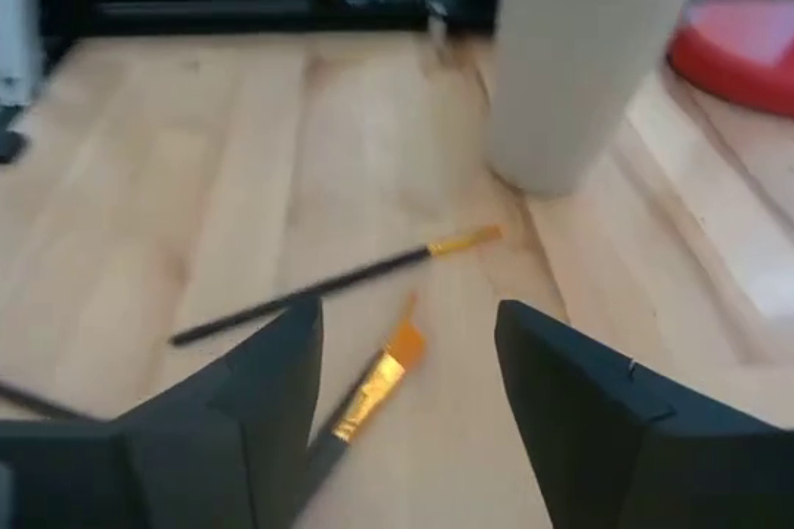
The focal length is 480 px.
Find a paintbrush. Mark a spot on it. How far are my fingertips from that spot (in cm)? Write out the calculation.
Where the fingertips would meet: at (418, 348), depth ≈ 10.9 cm
Paintbrush: at (397, 359), depth ≈ 20.7 cm
Forward = object depth − fingertip depth = 20.7 − 10.9 = 9.8 cm
Right of the fingertips ≈ 0.0 cm
Down from the fingertips ≈ 2.1 cm
Straight-line distance = √(forward² + right² + down²) = √(9.8² + 0.0² + 2.1²) = 10.0 cm
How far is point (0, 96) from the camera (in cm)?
34.0
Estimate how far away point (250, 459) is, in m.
0.061
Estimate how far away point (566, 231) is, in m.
0.260
